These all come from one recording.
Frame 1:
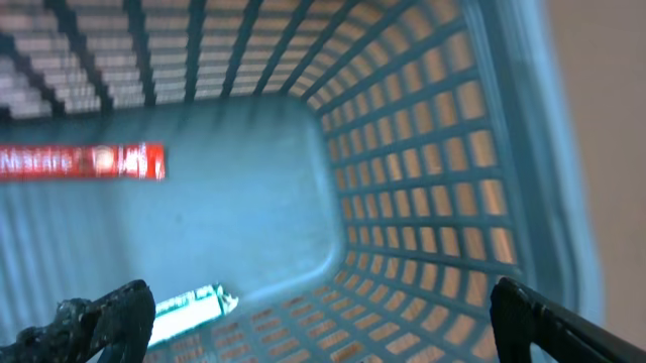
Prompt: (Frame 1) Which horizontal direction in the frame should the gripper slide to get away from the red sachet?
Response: Right

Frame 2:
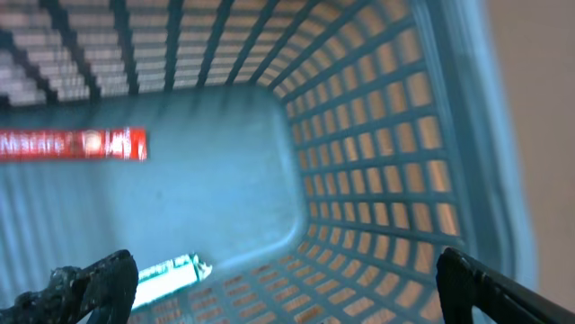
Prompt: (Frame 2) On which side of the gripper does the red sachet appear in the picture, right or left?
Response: Left

